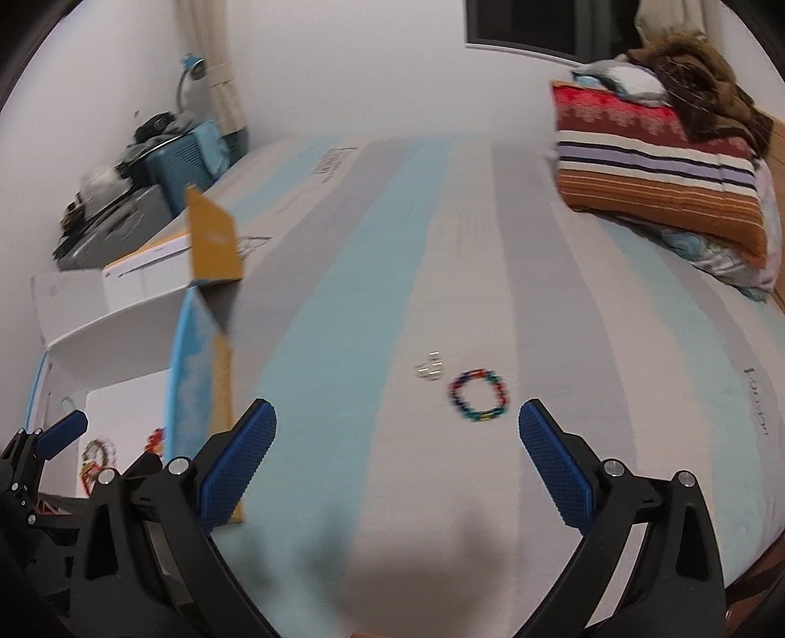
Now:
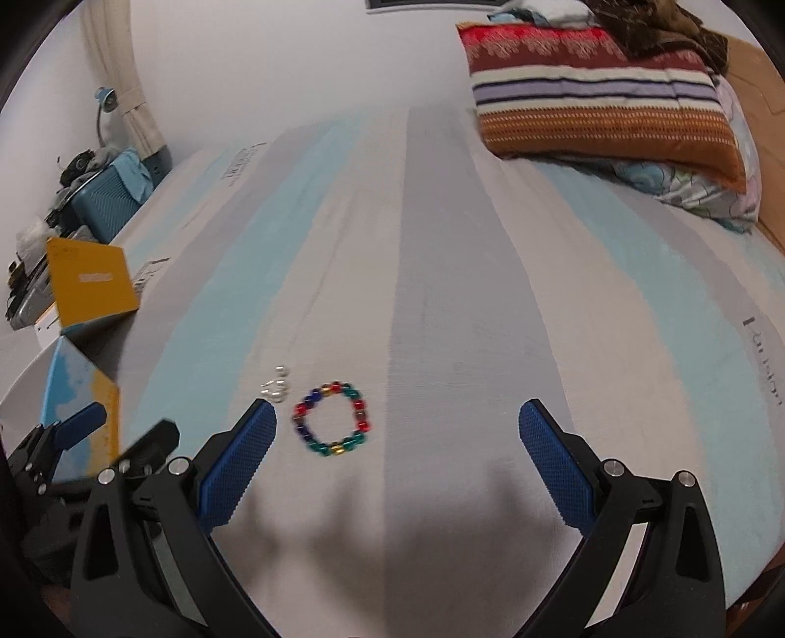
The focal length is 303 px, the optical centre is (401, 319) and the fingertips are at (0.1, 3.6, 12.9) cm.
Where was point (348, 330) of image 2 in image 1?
[483, 332]
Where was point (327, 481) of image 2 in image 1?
[478, 439]
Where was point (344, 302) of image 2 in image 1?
[475, 310]
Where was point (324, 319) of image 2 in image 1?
[462, 321]
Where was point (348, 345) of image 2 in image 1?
[485, 343]
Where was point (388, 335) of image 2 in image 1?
[514, 340]
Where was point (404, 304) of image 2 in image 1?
[521, 319]
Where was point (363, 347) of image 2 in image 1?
[497, 347]
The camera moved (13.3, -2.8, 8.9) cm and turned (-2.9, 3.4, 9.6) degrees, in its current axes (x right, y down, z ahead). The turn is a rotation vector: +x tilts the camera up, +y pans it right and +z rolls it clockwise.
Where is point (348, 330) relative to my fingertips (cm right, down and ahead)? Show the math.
Same point in image 1: (483, 332)
Lens distortion: small
With the camera's turn undone = (483, 332) rotated by (2.9, -3.4, -9.6) degrees = (464, 304)
Parallax in x = 464 - 348 = 116 px
Pixels from centre = 464 - 401 = 63 px
Depth = (focal length * move right - pixels from centre * move ahead) / parallax = (303 * 13.3 - 63 * 8.9) / 116 = (4029.9 - 560.7) / 116 = 3469.2 / 116 = 29.9 cm
Right of the camera = (x - centre x) * depth / focal length = (348 - 401) * 29.9 / 303 = -5.2 cm
Down from the camera = (y - centre y) * depth / focal length = (330 - 319) * 29.9 / 303 = 1.1 cm
Offset = (right, down, depth) - fingertips = (-5.2, 1.1, 29.9) - (0.1, 3.6, 12.9) = (-5.3, -2.5, 17.0) cm
Is that point where the fingertips would close? no
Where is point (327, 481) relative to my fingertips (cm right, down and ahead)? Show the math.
Same point in image 1: (478, 439)
Lens distortion: too large to triangulate
Depth by eye ≈ 19.7 cm
Right of the camera ≈ -5.5 cm
Down from the camera ≈ 12.0 cm
Offset = (right, down, depth) - fingertips = (-5.5, 12.0, 19.7) - (0.1, 3.6, 12.9) = (-5.6, 8.4, 6.8) cm
Is that point where the fingertips would close? no
